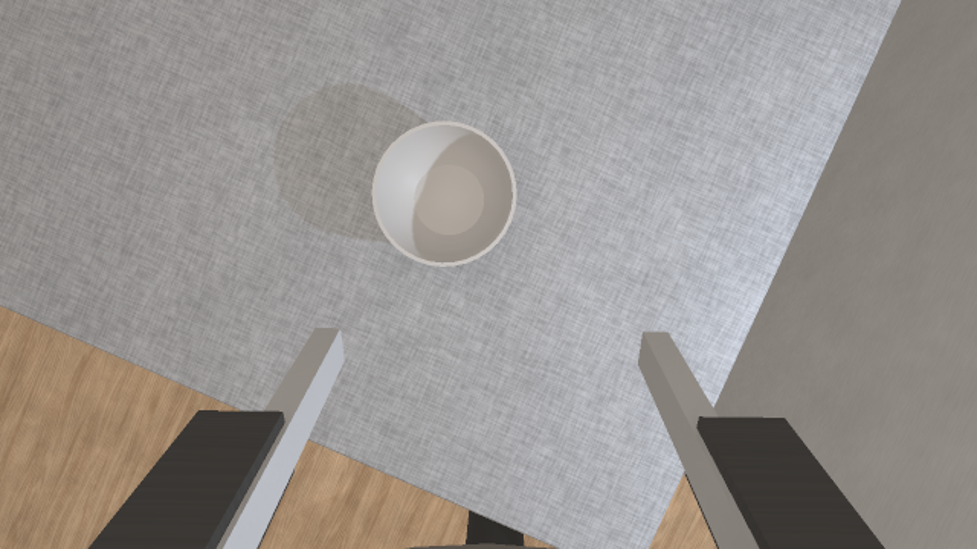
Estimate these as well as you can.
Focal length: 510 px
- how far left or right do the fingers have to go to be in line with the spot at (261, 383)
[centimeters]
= left by 19.8
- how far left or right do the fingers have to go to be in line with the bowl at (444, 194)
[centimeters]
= left by 4.0
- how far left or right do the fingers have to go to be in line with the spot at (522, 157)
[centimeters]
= right by 2.5
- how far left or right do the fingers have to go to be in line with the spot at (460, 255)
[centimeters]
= left by 2.6
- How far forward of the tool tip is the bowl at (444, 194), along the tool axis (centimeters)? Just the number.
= 29.8
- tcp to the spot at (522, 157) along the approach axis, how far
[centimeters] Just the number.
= 31.3
